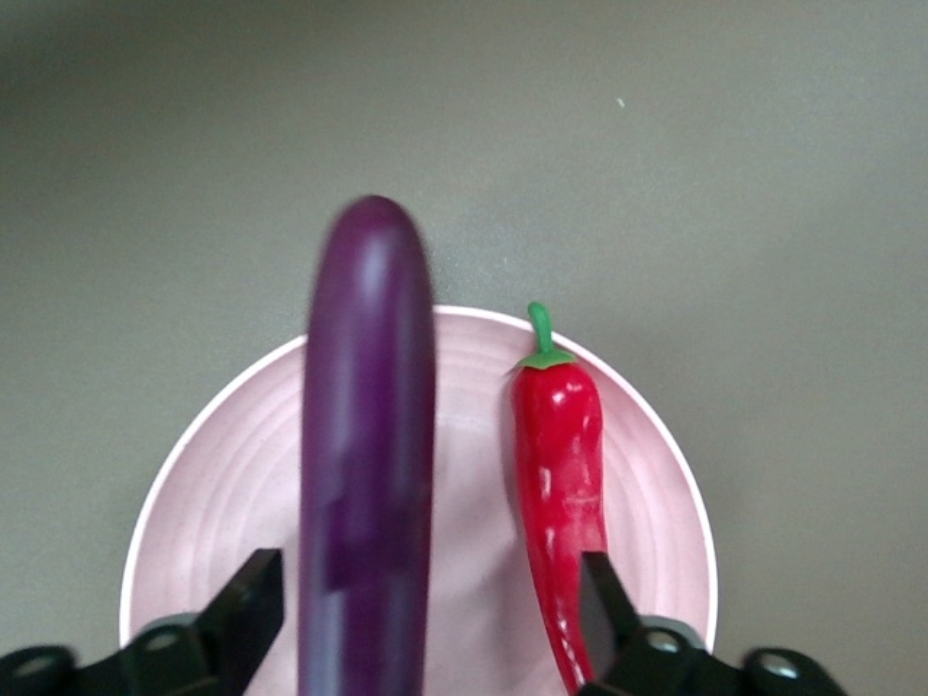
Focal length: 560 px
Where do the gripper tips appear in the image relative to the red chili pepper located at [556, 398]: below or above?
Below.
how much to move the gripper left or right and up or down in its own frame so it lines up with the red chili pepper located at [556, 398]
3.9 cm to the right; 4.6 cm up.
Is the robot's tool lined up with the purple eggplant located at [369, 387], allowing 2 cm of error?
No.
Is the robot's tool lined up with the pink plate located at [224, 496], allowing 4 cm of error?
No.
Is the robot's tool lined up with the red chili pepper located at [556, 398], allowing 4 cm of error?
No.
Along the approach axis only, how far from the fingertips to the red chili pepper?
2.7 cm.
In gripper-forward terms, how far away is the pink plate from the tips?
3.0 cm.
